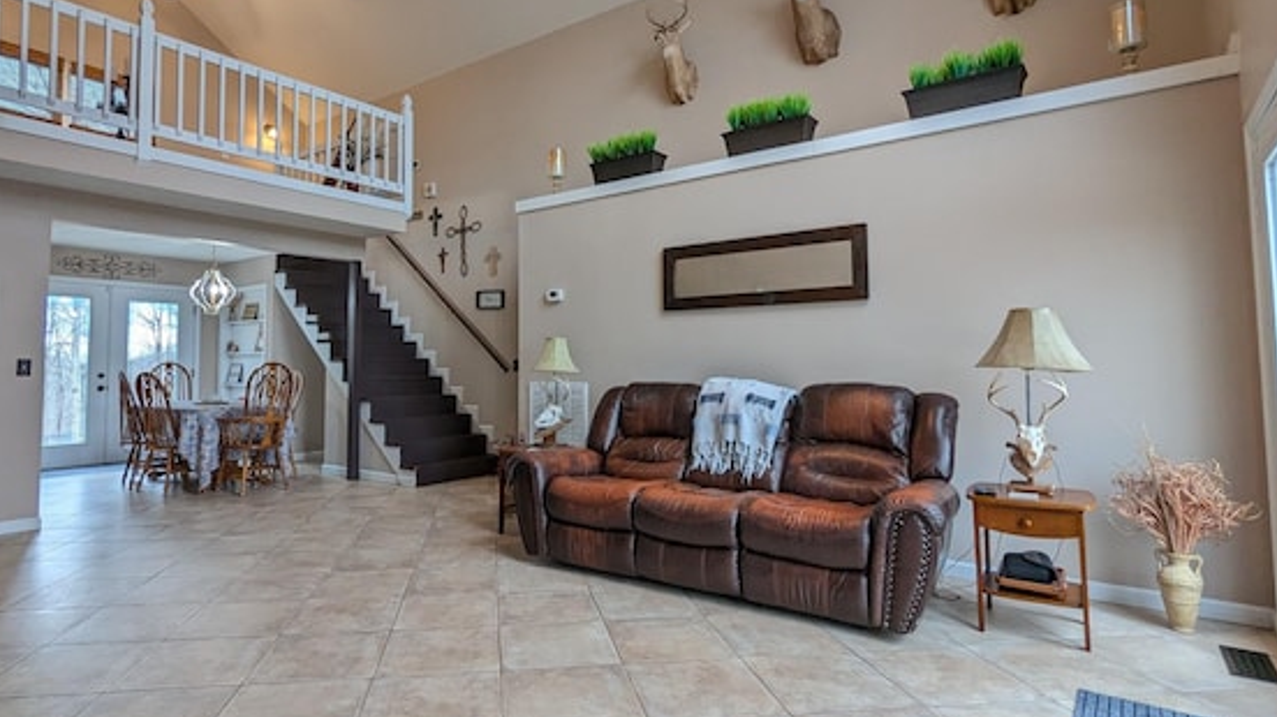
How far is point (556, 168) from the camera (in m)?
5.809
